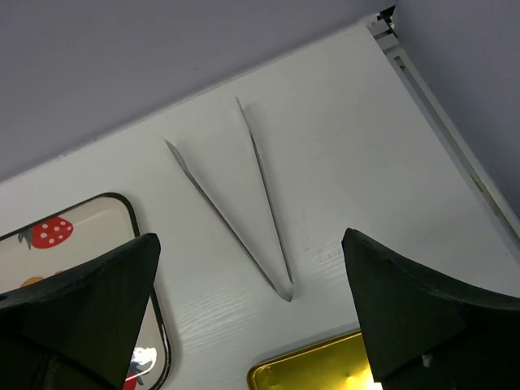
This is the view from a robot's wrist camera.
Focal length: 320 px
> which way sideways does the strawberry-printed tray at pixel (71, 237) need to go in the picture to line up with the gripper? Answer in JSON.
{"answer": "right"}
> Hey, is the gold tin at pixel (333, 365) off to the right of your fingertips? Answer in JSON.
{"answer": true}
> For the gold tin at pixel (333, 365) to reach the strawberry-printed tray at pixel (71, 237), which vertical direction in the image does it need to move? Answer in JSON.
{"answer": "up"}
